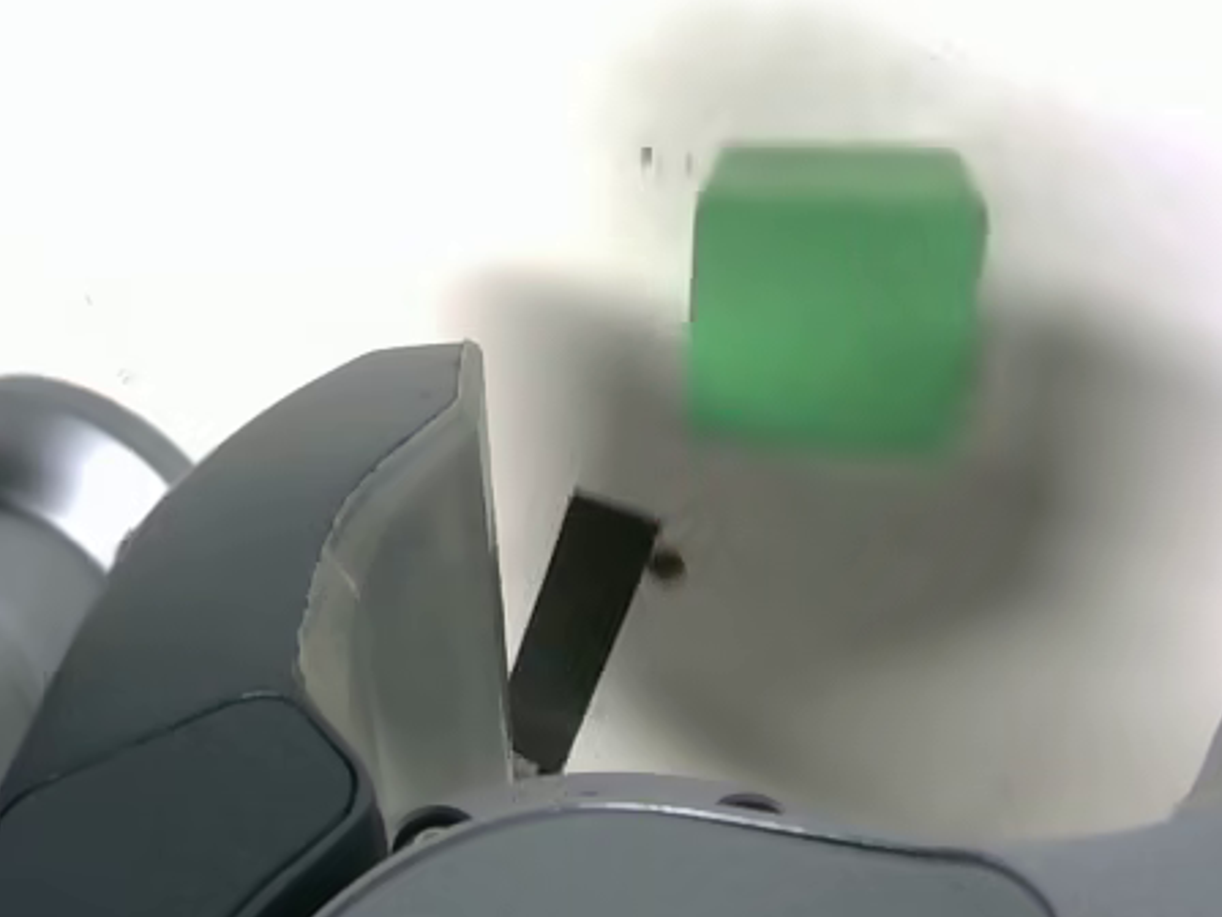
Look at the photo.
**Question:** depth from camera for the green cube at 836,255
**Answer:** It's roughly 176mm from the lens.

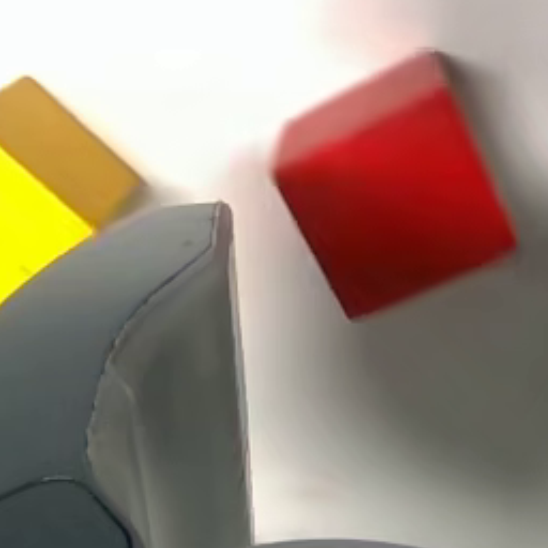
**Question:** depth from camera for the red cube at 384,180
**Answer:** It's roughly 173mm from the lens.

